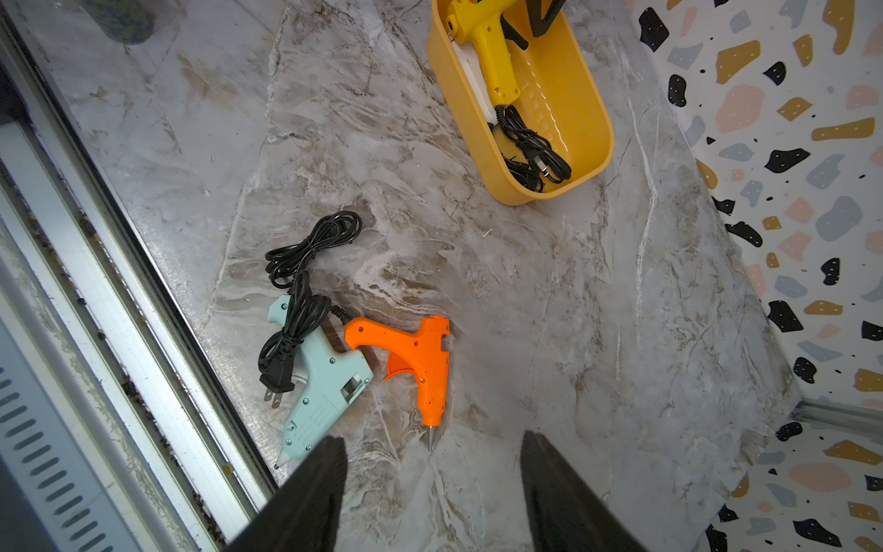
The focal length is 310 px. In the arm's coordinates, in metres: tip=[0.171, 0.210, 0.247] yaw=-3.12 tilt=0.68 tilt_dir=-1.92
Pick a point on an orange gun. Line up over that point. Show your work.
Orange gun: at (418, 357)
Going straight down, the gripper lands at: (371, 365)
Gap right in the picture ≈ 0.044 m
Gap up in the picture ≈ 0.009 m
Picture right, in the arm's axes = (cos(yaw), sin(yaw)) = (cos(-3.12), sin(-3.12)) = (-1.000, -0.022)
Picture up, in the arm's axes = (-sin(yaw), cos(yaw)) = (0.022, -1.000)
Move = gap right × picture right + gap up × picture up = 0.044 × (-1.000, -0.022) + 0.009 × (0.022, -1.000) = (-0.044, -0.010) m
Target = tip + move = (0.171, 0.210) + (-0.044, -0.010) = (0.127, 0.200) m
Distance to move = √((-0.044)² + (-0.010)²) = 0.045 m
Lined up before moving (within 0.02 m)? 0.045 ≥ 0.02, so no
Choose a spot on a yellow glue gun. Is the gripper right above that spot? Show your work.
Yellow glue gun: at (473, 20)
Going straight down, the gripper lands at: (371, 365)
Gap right in the picture ≈ 0.080 m
Gap up in the picture ≈ 0.317 m
Picture right, in the arm's axes = (cos(yaw), sin(yaw)) = (cos(-3.12), sin(-3.12)) = (-1.000, -0.022)
Picture up, in the arm's axes = (-sin(yaw), cos(yaw)) = (0.022, -1.000)
Move = gap right × picture right + gap up × picture up = 0.080 × (-1.000, -0.022) + 0.317 × (0.022, -1.000) = (-0.073, -0.319) m
Target = tip + move = (0.171, 0.210) + (-0.073, -0.319) = (0.098, -0.109) m
Distance to move = √((-0.073)² + (-0.319)²) = 0.327 m
Lined up (within 0.02 m)? 0.327 ≥ 0.02, so no
